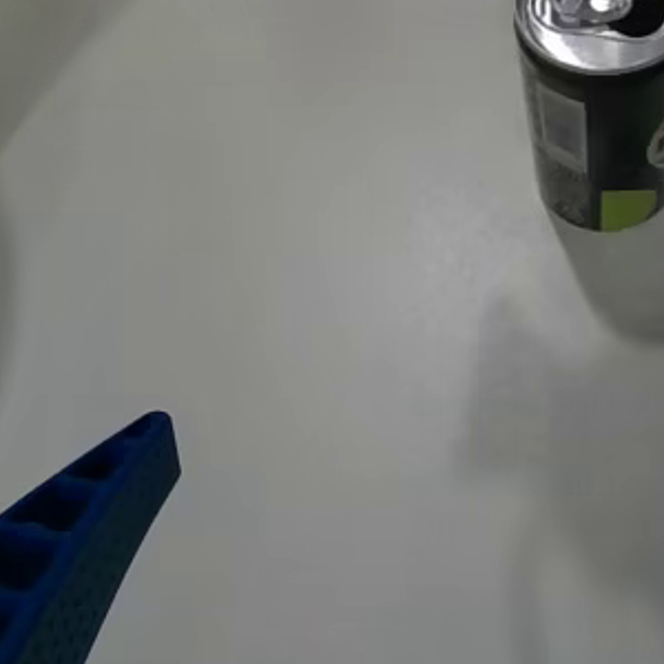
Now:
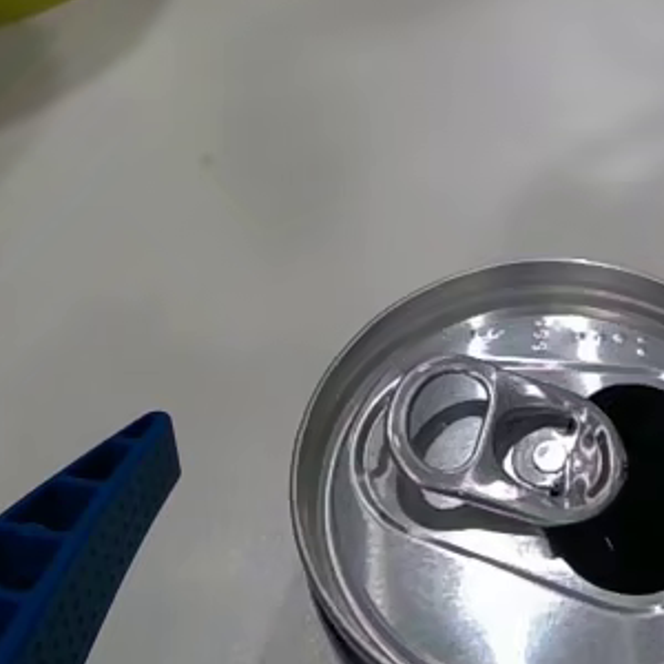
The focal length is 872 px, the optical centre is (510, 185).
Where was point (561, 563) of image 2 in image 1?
[614, 32]
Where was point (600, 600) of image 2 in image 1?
[629, 40]
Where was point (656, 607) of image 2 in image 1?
[648, 39]
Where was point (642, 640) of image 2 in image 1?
[645, 48]
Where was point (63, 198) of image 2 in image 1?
out of view
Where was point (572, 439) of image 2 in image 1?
out of view
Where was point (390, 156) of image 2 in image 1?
out of view
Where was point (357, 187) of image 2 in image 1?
out of view
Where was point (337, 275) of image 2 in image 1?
out of view
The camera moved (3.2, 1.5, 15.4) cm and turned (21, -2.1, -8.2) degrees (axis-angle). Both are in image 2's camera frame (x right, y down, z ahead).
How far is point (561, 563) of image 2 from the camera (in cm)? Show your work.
Same point in image 1: (614, 32)
Lens distortion: small
Corrected for the turn = (614, 32) rotated by (-21, 2.1, 8.2) degrees = (645, 373)
Parallax in y = 373 - 563 = -190 px
Pixels from centre = 373 - 185 = 188 px
Depth = (focal length · move down - pixels from centre · move ahead) / parallax = (872 · 1.5 - 188 · 15.4) / (-190) = (1308 - 2895.2) / (-190) = -1587.2 / (-190) = 8.4 cm
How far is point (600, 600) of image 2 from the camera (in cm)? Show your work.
Same point in image 1: (629, 40)
Lens distortion: small
Corrected for the turn = (629, 40) rotated by (-21, 2.1, 8.2) degrees = (660, 384)
Parallax in y = 384 - 600 = -216 px
Pixels from centre = 384 - 185 = 199 px
Depth = (focal length · move down - pixels from centre · move ahead) / parallax = (872 · 1.5 - 199 · 15.4) / (-216) = (1308 - 3064.6) / (-216) = -1756.6 / (-216) = 8.1 cm
